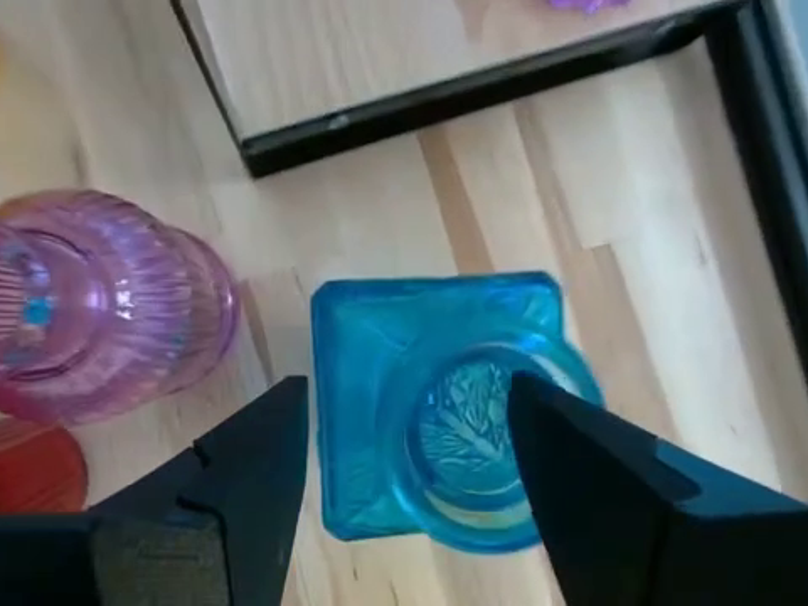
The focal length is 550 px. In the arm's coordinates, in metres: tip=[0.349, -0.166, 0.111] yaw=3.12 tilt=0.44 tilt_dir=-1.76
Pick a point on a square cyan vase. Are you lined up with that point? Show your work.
Square cyan vase: at (423, 342)
Going straight down, the gripper lands at: (401, 387)
Offset right in the image ≈ 0.006 m
Offset up in the image ≈ 0.010 m
Image right, in the arm's axes = (cos(yaw), sin(yaw)) = (cos(3.12), sin(3.12)) = (-1.000, 0.022)
Image up, in the arm's axes = (-sin(yaw), cos(yaw)) = (-0.022, -1.000)
Move = offset right × image right + offset up × image up = 0.006 × (-1.000, 0.022) + 0.010 × (-0.022, -1.000) = (-0.006, -0.010) m
Target = tip + move = (0.349, -0.166) + (-0.006, -0.010) = (0.343, -0.176) m
Distance to move = √((-0.006)² + (-0.010)²) = 0.012 m
Lined up (within 0.02 m)? 0.012 < 0.02, so yes
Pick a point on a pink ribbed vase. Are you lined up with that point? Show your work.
Pink ribbed vase: at (56, 303)
Going straight down, the gripper lands at: (401, 387)
Offset right in the image ≈ -0.068 m
Offset up in the image ≈ 0.018 m
Image right, in the arm's axes = (cos(yaw), sin(yaw)) = (cos(3.12), sin(3.12)) = (-1.000, 0.022)
Image up, in the arm's axes = (-sin(yaw), cos(yaw)) = (-0.022, -1.000)
Move = offset right × image right + offset up × image up = -0.068 × (-1.000, 0.022) + 0.018 × (-0.022, -1.000) = (0.068, -0.019) m
Target = tip + move = (0.349, -0.166) + (0.068, -0.019) = (0.417, -0.185) m
Distance to move = √(0.068² + (-0.019)²) = 0.071 m
Lined up (within 0.02 m)? 0.071 ≥ 0.02, so no
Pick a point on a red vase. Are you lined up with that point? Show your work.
Red vase: at (4, 468)
Going straight down, the gripper lands at: (401, 387)
Offset right in the image ≈ -0.118 m
Offset up in the image ≈ -0.031 m
Image right, in the arm's axes = (cos(yaw), sin(yaw)) = (cos(3.12), sin(3.12)) = (-1.000, 0.022)
Image up, in the arm's axes = (-sin(yaw), cos(yaw)) = (-0.022, -1.000)
Move = offset right × image right + offset up × image up = -0.118 × (-1.000, 0.022) + (-0.031) × (-0.022, -1.000) = (0.119, 0.028) m
Target = tip + move = (0.349, -0.166) + (0.119, 0.028) = (0.468, -0.138) m
Distance to move = √(0.119² + 0.028²) = 0.122 m
Lined up (within 0.02 m)? 0.122 ≥ 0.02, so no
